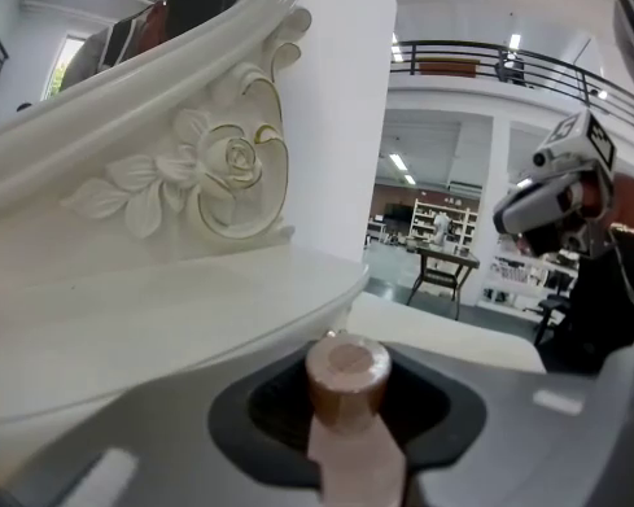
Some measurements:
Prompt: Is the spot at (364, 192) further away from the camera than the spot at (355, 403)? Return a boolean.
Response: True

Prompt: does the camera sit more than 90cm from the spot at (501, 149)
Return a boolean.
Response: True

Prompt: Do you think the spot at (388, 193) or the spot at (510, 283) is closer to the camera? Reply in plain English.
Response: I'd say the spot at (510, 283).

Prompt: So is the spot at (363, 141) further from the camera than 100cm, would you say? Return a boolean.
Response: False

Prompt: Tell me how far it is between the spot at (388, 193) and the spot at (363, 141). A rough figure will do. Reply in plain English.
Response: Approximately 467cm.

